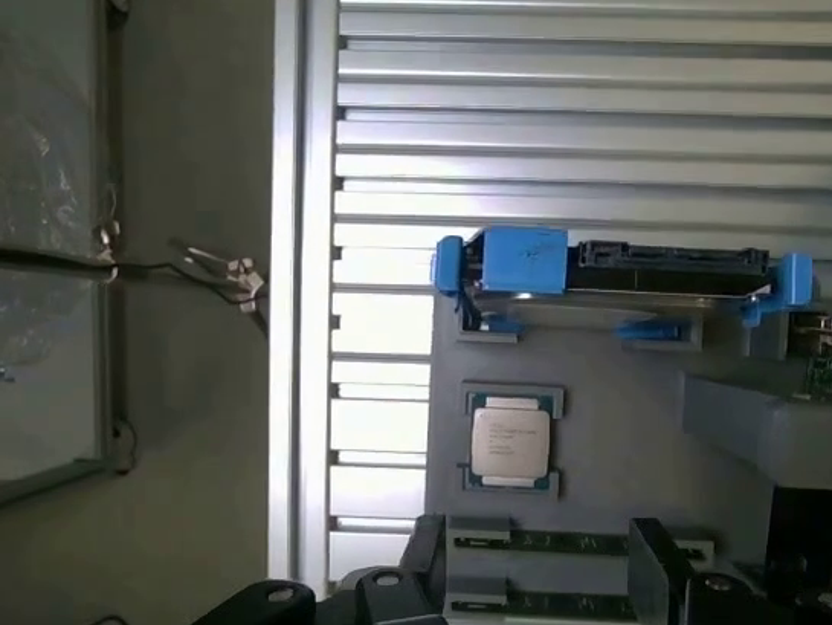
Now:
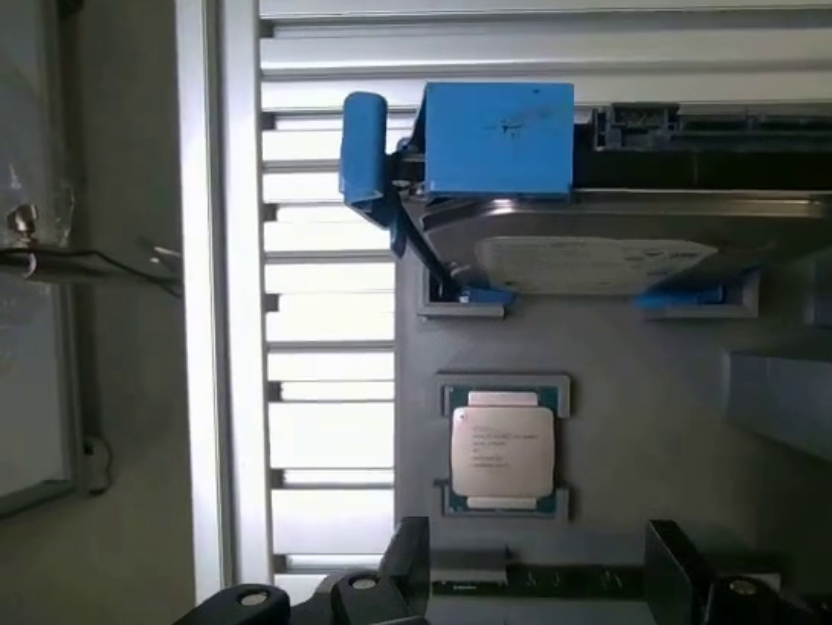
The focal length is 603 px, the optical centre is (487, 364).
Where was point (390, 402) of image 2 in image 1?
[425, 402]
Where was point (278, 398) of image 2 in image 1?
[337, 395]
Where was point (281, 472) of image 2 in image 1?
[338, 453]
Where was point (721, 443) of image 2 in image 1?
[676, 443]
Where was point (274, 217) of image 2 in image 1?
[339, 256]
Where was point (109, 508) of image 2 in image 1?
[132, 487]
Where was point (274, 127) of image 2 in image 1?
[343, 188]
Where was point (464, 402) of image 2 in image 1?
[483, 405]
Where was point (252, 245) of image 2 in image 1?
[324, 278]
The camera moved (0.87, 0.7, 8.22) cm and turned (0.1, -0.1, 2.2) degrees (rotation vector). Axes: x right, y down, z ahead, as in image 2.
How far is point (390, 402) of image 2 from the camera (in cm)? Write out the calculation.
Same point in image 1: (425, 402)
Lens distortion: small
Without the rotation = (425, 402) rotated by (-0.1, 0.1, -2.2) degrees = (428, 405)
Disparity in x = 428 - 390 = 38 px
Pixels from centre = 428 - 487 = -59 px
Depth = (focal length * move right - pixels from centre * move ahead) / disparity = (603 * 0.87 - (-59) * 8.22) / 38 = (524.61 - (-484.98)) / 38 = 1009.59 / 38 = 26.6 cm
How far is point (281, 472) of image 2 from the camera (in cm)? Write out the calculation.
Same point in image 1: (338, 453)
Lens distortion: small
Without the rotation = (338, 453) rotated by (-0.1, 0.1, -2.2) degrees = (343, 460)
Disparity in x = 343 - 281 = 62 px
Pixels from centre = 343 - 487 = -144 px
Depth = (focal length * move right - pixels from centre * move ahead) / disparity = (603 * 0.87 - (-144) * 8.22) / 62 = (524.61 - (-1183.68)) / 62 = 1708.29 / 62 = 27.6 cm
